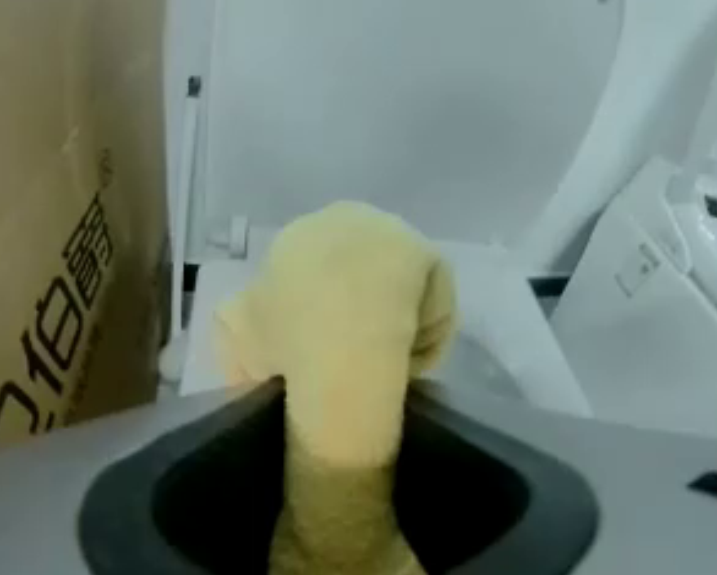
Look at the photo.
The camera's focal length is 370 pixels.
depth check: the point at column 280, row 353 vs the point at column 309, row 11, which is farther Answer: point at column 309, row 11
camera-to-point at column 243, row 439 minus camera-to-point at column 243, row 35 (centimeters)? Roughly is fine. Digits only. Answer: -12
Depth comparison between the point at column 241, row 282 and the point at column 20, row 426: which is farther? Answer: point at column 241, row 282
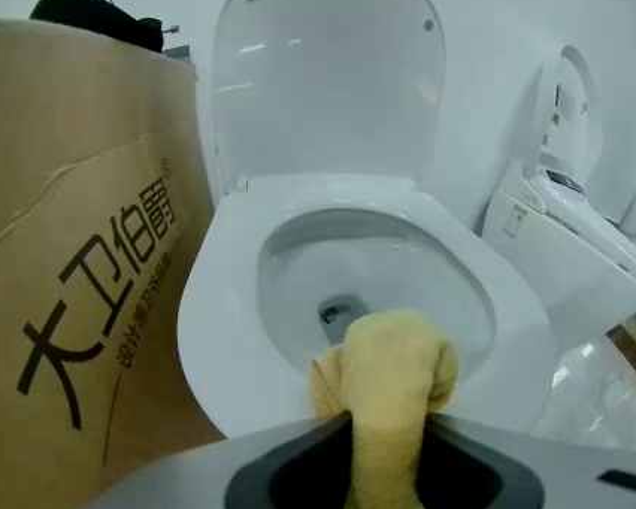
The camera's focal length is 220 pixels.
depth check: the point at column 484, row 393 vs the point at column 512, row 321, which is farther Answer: point at column 512, row 321
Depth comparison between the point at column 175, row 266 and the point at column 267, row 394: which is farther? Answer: point at column 175, row 266
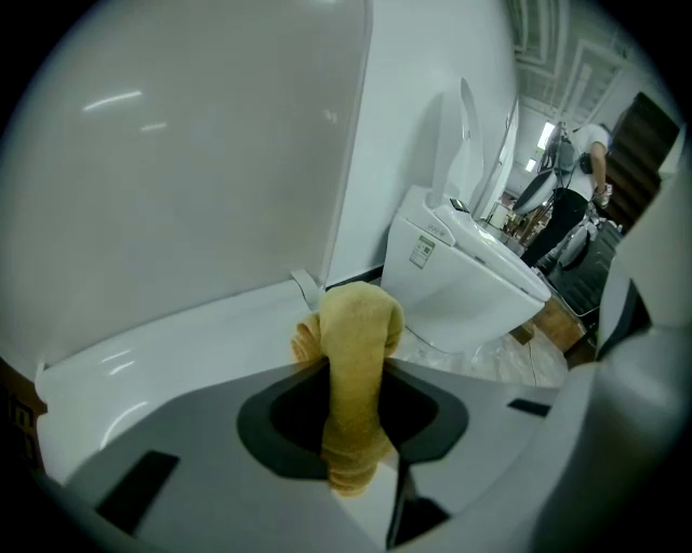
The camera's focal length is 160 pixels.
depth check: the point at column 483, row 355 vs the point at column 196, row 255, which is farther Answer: point at column 483, row 355
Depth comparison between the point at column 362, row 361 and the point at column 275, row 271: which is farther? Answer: point at column 275, row 271
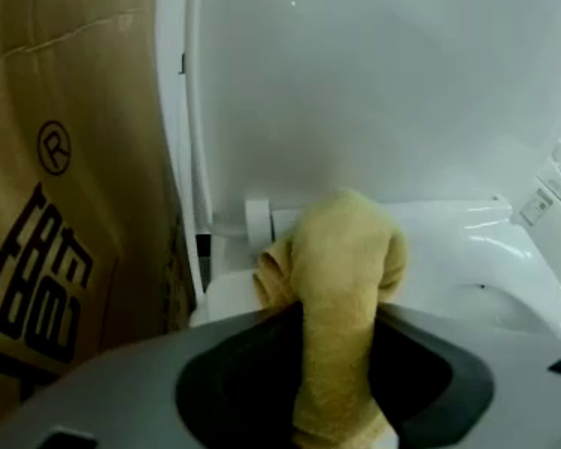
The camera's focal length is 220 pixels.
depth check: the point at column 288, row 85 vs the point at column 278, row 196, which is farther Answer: point at column 278, row 196
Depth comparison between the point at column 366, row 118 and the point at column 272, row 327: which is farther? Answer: point at column 366, row 118
